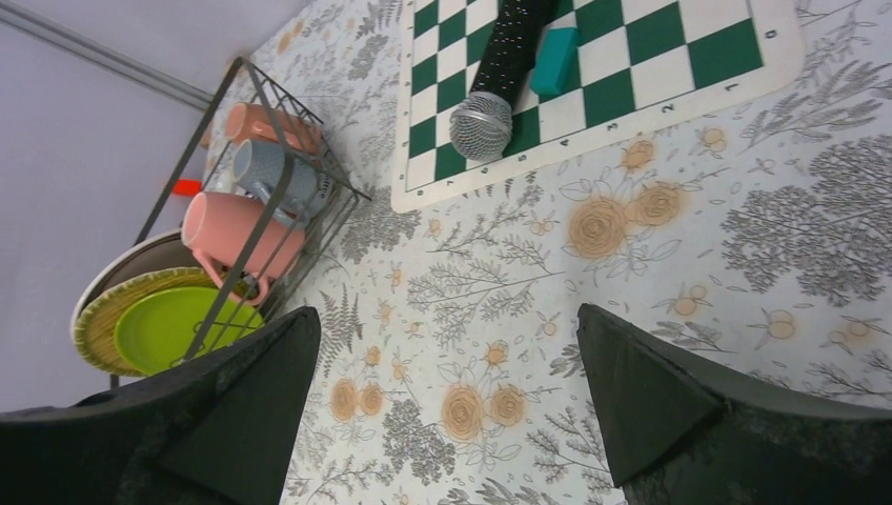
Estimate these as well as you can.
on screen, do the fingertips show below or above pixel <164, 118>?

Below.

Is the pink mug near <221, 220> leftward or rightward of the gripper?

Left.

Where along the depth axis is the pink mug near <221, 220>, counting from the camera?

45.0 centimeters.

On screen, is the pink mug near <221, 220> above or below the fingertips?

Above.

